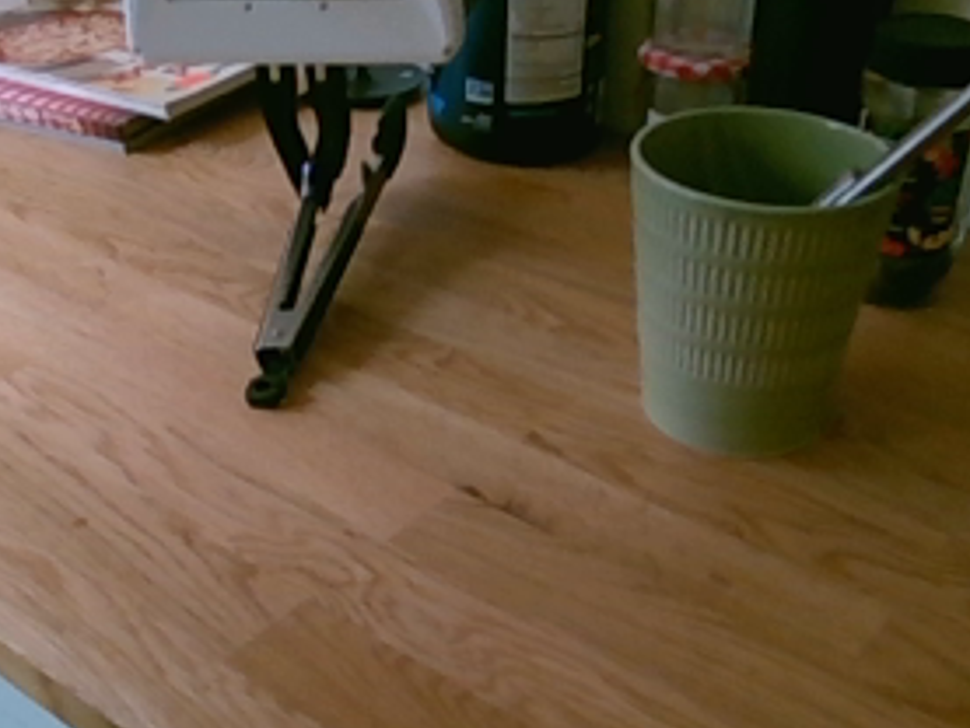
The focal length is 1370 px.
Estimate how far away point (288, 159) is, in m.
0.850
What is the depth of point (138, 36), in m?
0.815
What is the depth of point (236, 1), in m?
0.796
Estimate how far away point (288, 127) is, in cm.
83.9
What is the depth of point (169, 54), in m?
0.818
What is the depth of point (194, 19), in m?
0.805
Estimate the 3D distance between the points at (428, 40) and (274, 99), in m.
0.105
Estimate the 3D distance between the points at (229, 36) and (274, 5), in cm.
3.5
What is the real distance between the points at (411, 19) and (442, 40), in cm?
2.2
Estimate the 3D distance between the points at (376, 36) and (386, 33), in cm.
0.7
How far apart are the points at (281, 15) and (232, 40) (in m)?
0.034
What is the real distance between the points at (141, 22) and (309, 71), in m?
0.103
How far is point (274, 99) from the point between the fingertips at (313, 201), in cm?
7.4
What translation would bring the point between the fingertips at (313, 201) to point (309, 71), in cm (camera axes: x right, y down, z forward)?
0.3, -7.0, -5.6
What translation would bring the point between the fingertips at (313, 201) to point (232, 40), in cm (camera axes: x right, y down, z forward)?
-4.2, -8.7, -6.7
